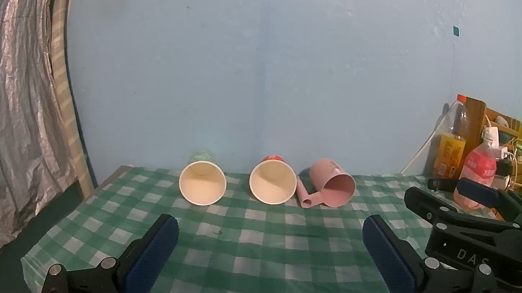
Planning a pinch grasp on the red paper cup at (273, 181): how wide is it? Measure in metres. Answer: Around 0.089 metres across.
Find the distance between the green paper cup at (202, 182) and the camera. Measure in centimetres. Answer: I'd say 42.5 centimetres.
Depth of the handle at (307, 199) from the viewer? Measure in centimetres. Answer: Maybe 41.6 centimetres.
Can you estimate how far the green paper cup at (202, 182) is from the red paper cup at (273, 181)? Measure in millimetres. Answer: approx 141 millimetres
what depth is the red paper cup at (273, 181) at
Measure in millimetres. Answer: Estimated at 440 millimetres.
